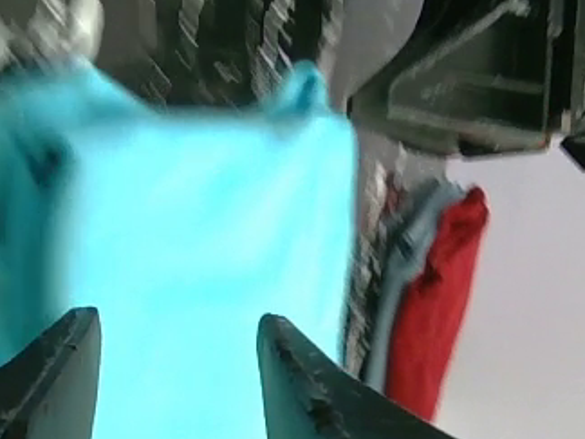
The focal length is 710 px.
- closer one? the spot at pixel (289, 228) / the spot at pixel (410, 416)
a) the spot at pixel (289, 228)
b) the spot at pixel (410, 416)
- b)
- Depth reading at the spot at pixel (172, 438)?
a) 0.716 m
b) 0.107 m
c) 0.380 m
d) 0.202 m
- d)
- From the camera, how far is the spot at pixel (148, 8)?
a) 0.406 m
b) 0.188 m
c) 1.908 m
d) 0.881 m
- b)
- How far back from the lens is the spot at pixel (486, 78)?
a) 0.613 m
b) 0.180 m
c) 1.132 m
d) 0.332 m
- d)
- Judging from the image, how far is the spot at pixel (289, 228) from the spot at pixel (40, 407)?
a) 0.109 m
b) 0.171 m
c) 0.268 m
- b)
- what is distance of the spot at pixel (40, 407) to the camera
a) 0.086 m
b) 0.051 m
- a)
